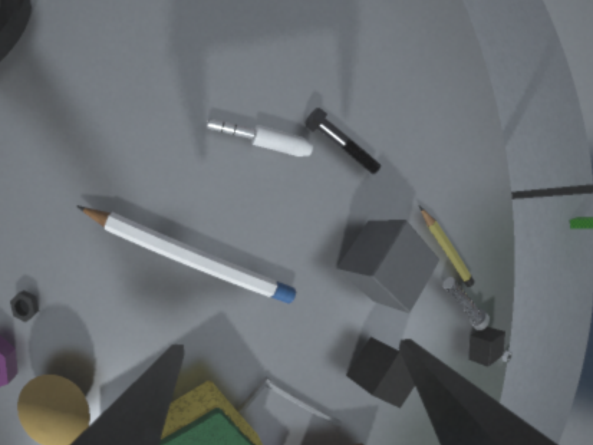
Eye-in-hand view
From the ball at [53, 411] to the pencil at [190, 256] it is 11.9 cm.
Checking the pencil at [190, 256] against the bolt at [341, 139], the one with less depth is the pencil.
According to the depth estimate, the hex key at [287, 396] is 19.7 cm from the camera.
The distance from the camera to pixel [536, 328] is 204.0 cm.
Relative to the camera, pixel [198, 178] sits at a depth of 18.2 cm.
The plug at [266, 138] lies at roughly 18.6 cm from the camera.
